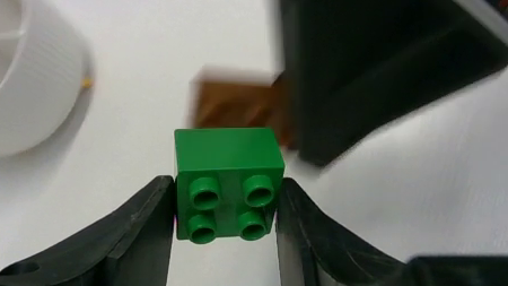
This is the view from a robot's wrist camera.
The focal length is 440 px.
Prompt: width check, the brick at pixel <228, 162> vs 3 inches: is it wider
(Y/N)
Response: N.

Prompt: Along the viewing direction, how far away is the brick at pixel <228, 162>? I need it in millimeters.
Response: 130

